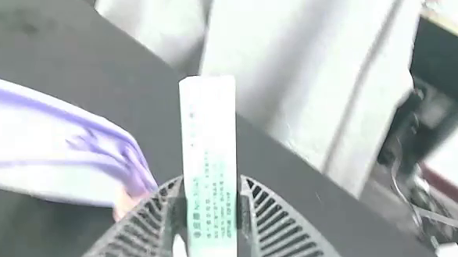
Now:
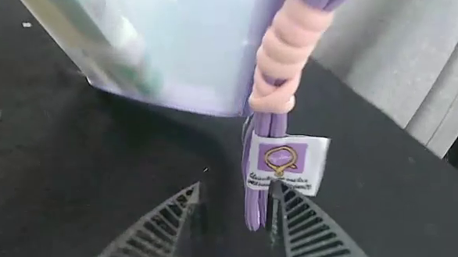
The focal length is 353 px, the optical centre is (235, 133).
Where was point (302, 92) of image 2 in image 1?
hidden
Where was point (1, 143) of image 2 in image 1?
out of view
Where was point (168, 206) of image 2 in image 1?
on the gripper
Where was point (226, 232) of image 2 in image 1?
out of view
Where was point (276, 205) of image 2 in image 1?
on the gripper
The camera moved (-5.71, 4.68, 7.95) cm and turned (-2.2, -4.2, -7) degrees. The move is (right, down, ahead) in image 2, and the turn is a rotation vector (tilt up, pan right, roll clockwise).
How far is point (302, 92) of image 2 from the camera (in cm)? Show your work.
In image 1: hidden, so can't triangulate
Estimated depth: about 36.9 cm
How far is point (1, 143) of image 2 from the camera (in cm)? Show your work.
In image 1: out of view, so can't triangulate
Estimated depth: about 22.7 cm
